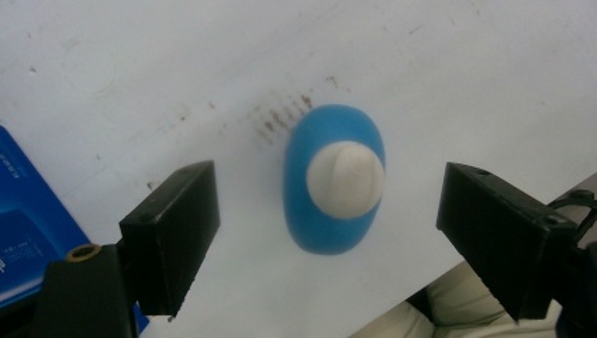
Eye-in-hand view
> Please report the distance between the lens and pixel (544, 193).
33.0 cm.
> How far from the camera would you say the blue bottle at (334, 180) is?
12.0 cm.
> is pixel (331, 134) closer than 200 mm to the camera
Yes.
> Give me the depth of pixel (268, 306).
32.8 cm.
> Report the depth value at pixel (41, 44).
29.2 cm.
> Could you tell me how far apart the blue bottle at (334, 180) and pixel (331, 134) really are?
3.3 cm.
